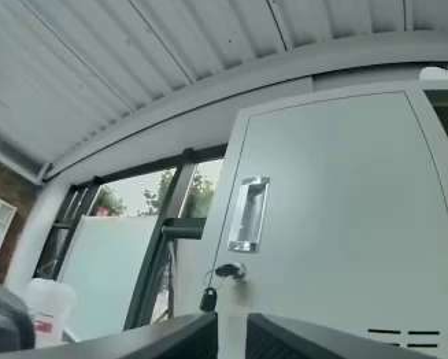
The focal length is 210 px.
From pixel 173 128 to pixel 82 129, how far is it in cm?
151.2

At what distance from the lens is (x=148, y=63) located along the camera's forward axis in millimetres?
1486

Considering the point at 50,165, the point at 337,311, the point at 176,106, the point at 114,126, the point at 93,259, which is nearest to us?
the point at 337,311

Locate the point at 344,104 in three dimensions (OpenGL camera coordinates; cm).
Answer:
(18.3, 12.0, -28.9)

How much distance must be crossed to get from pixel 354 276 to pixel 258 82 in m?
1.284

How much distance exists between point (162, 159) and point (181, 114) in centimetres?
56.4

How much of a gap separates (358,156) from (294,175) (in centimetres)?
8.5

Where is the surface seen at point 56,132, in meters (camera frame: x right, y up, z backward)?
(-2.284, 0.719, -2.457)

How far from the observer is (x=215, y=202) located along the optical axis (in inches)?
11.81

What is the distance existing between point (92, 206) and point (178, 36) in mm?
2186

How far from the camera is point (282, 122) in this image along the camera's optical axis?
33.2 cm

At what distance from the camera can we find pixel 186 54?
4.530ft

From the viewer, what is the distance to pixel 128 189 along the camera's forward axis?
207.4 centimetres

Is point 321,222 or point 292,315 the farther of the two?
point 321,222

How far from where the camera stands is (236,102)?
136.2 cm

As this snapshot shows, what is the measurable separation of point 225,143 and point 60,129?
7.652ft

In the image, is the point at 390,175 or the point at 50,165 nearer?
the point at 390,175

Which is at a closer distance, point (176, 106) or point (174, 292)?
point (174, 292)

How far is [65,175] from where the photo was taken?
9.783 feet

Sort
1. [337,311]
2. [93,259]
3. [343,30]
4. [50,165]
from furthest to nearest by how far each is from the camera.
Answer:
[50,165] → [93,259] → [343,30] → [337,311]

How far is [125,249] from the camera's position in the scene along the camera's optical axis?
155.2 centimetres

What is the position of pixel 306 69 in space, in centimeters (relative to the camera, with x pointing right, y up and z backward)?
(45.2, 63.6, -108.3)

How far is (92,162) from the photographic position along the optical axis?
240.0 centimetres
